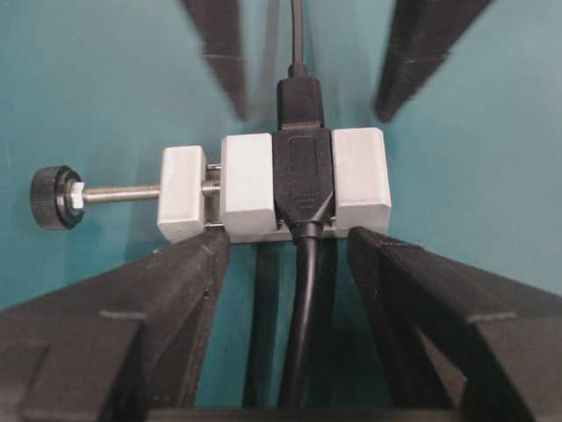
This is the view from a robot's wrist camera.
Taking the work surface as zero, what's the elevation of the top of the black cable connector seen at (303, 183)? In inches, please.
about 0.9 in

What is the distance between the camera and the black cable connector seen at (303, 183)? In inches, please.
about 6.1 in

